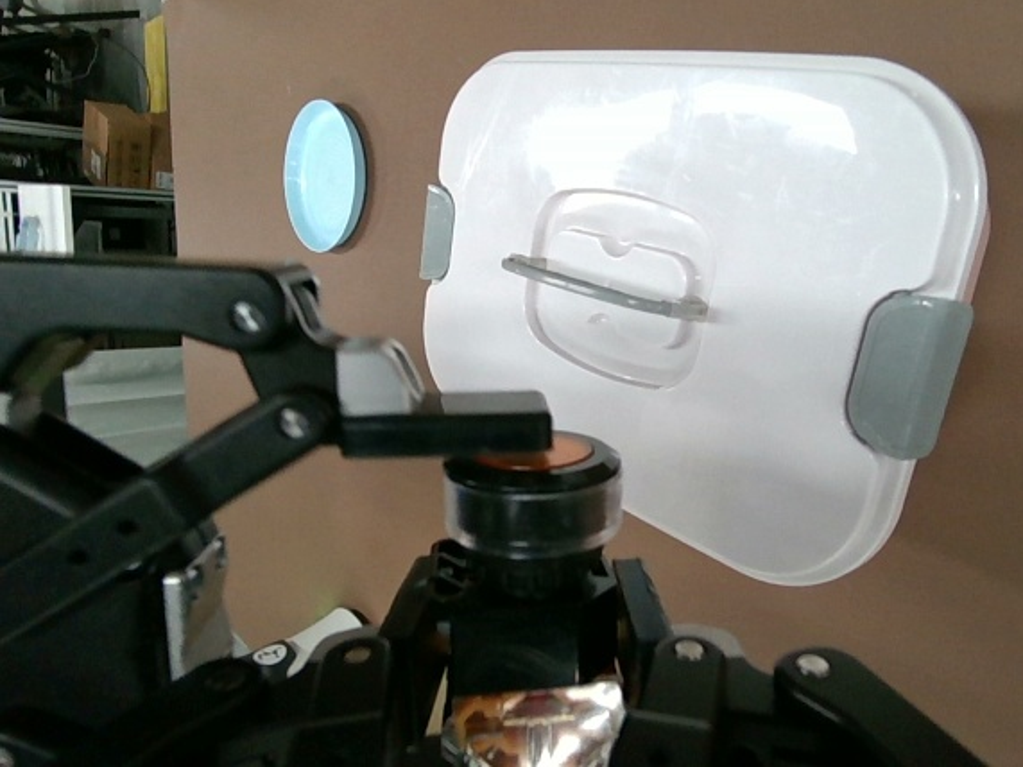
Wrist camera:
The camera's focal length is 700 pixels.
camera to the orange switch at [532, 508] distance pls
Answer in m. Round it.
0.12 m
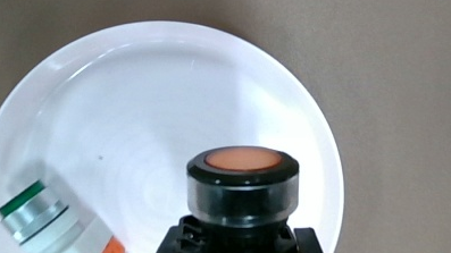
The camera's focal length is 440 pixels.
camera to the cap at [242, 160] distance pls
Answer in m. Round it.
0.14 m
